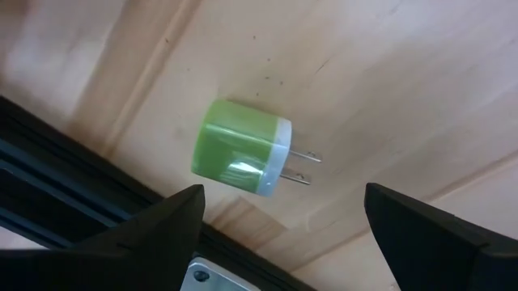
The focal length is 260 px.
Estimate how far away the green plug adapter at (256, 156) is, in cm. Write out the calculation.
Physical size: about 3.2 cm
Endpoints: (246, 190), (270, 114)
Apparent size = sqrt((270 - 246)^2 + (190 - 114)^2) = 80 px
Distance from the camera = focal length * physical size / apparent size = 260 * 3.2 / 80 = 10.4 cm
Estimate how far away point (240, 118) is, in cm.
10.1
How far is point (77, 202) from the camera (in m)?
0.133
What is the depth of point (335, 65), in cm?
10.3
